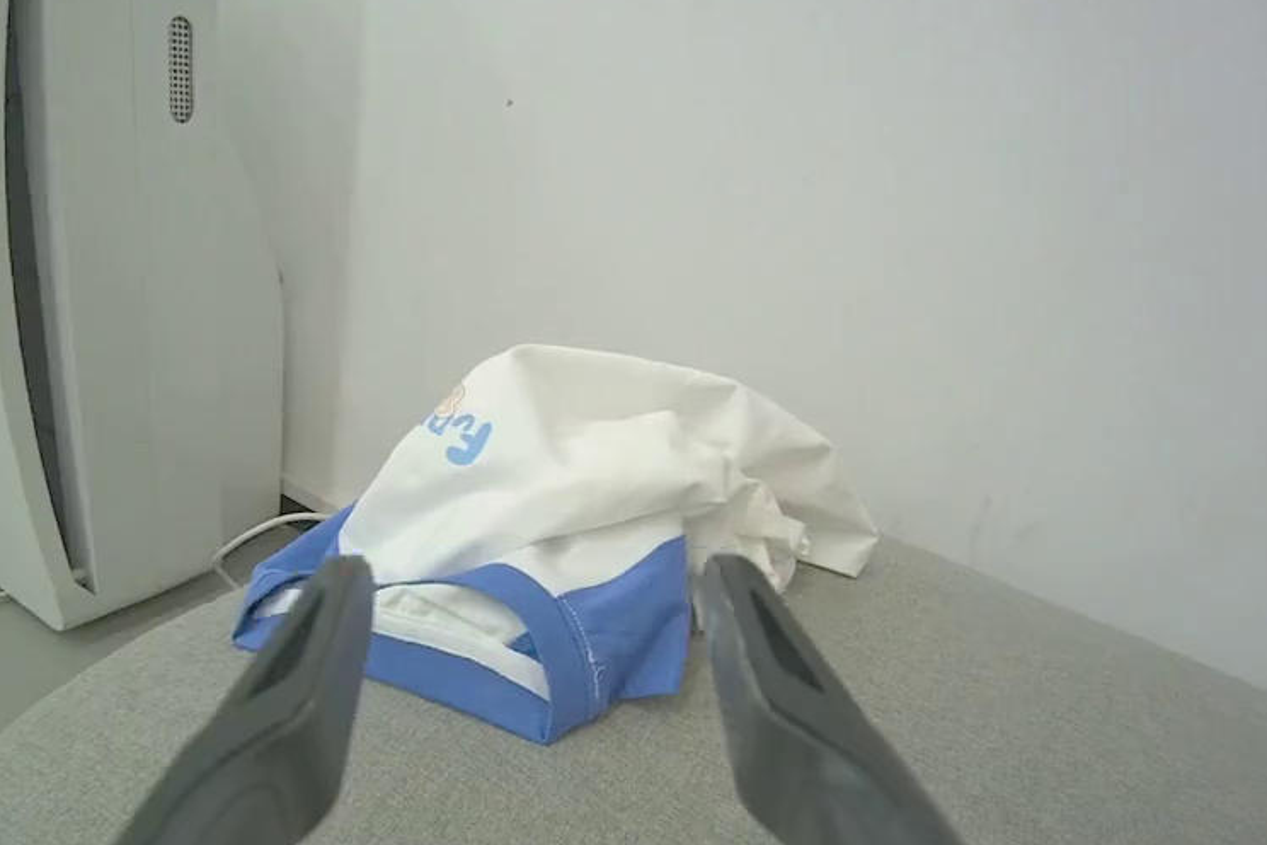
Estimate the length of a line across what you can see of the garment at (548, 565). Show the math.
Physical size ≈ 15.9 cm
Opposite edges: (442, 402), (633, 697)
Size in the image = sqrt((633 - 442)^2 + (697 - 402)^2) = 351 px
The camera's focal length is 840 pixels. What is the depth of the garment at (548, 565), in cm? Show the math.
Depth = focal length * physical size / size in the image = 840 * 15.9 / 351 = 38.1 cm
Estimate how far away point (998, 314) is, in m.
0.63
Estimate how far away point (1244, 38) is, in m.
0.51
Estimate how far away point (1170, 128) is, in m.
0.54
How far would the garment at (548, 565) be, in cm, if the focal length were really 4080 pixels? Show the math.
Depth = focal length * physical size / size in the image = 4080 * 15.9 / 351 = 184.8 cm
